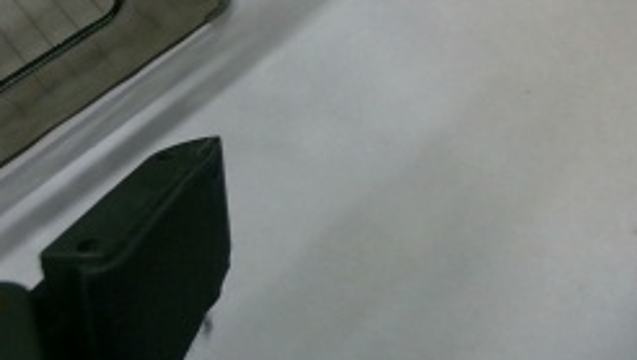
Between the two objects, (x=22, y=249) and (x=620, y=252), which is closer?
(x=620, y=252)

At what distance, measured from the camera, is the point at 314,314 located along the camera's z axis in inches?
6.70

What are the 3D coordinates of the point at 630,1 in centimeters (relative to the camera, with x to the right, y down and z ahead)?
(11.6, -6.6, 19.0)

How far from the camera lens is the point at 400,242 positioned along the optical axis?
17.4cm

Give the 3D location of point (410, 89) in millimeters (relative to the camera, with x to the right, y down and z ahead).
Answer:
(32, -31, 189)

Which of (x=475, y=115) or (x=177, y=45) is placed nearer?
(x=475, y=115)

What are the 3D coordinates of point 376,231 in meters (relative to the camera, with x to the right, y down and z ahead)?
(0.019, 0.016, 0.175)

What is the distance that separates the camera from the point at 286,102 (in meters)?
0.19

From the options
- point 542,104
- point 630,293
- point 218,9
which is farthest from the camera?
point 218,9

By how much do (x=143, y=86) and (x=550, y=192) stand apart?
0.14 meters

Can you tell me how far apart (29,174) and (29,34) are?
2.02 inches

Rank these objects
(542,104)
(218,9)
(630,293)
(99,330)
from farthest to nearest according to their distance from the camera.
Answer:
1. (218,9)
2. (542,104)
3. (630,293)
4. (99,330)

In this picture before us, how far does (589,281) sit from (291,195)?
0.10 meters

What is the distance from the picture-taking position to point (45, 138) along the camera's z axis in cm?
19.7

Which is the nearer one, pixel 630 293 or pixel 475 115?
pixel 630 293

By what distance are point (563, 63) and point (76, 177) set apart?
0.549ft

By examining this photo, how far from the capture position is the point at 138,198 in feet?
0.26

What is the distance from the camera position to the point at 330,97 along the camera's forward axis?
191 millimetres

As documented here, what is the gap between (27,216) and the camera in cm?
18.9

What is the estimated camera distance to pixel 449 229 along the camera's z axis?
0.17 m

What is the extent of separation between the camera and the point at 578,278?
0.16 m

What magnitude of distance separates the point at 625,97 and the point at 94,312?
0.579 feet
